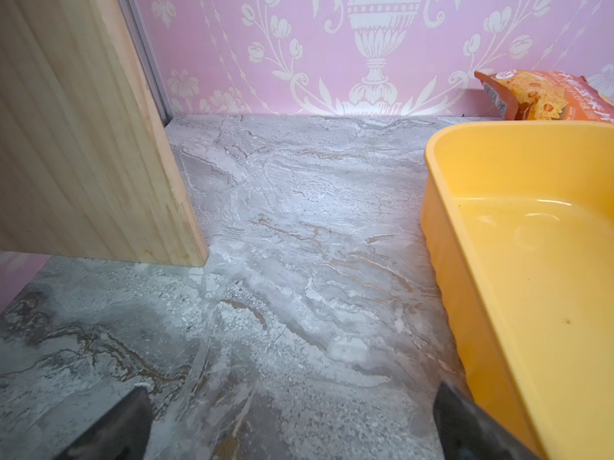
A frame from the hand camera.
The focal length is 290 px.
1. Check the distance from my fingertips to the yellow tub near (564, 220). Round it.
26 centimetres
